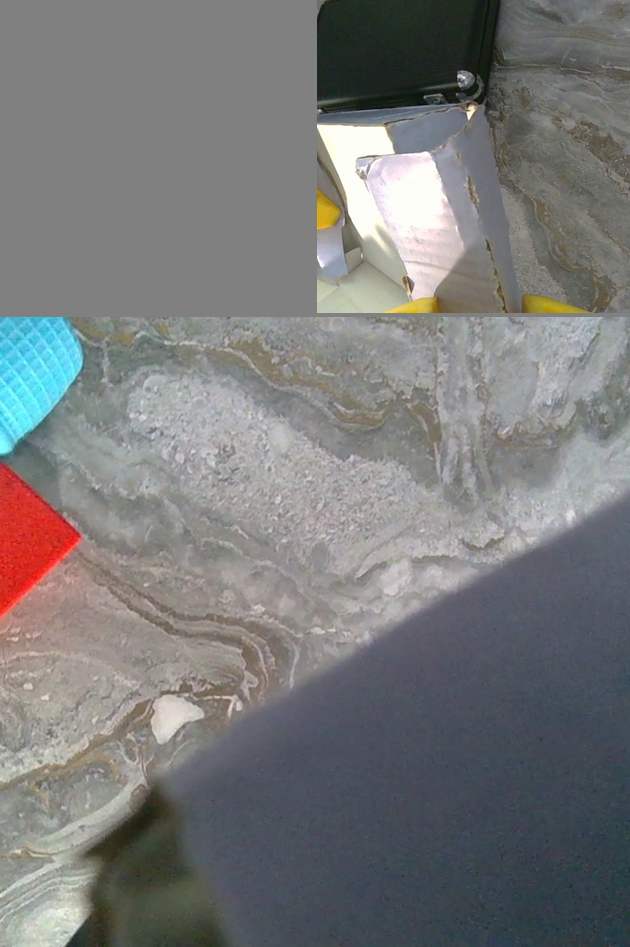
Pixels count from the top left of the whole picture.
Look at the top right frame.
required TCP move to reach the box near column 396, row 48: left: 10.4 centimetres, up: 6.9 centimetres and forward: 37.5 centimetres
